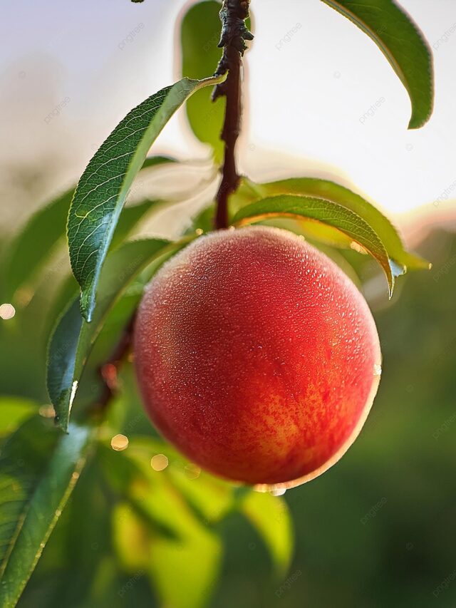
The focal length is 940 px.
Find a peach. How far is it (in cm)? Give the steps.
Pixel: (256, 357)
Opposite edges: (200, 239), (313, 477)
Span in pixels = sqrt((313 - 200)**2 + (477 - 239)**2) = 263 px
Physical span ~ 7.2 cm
Distance = focal length * physical span / span in pixels = 940 * 7.2 / 263 = 25.7 cm
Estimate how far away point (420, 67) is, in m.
0.25
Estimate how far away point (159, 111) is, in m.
0.23
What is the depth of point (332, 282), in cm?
26.3
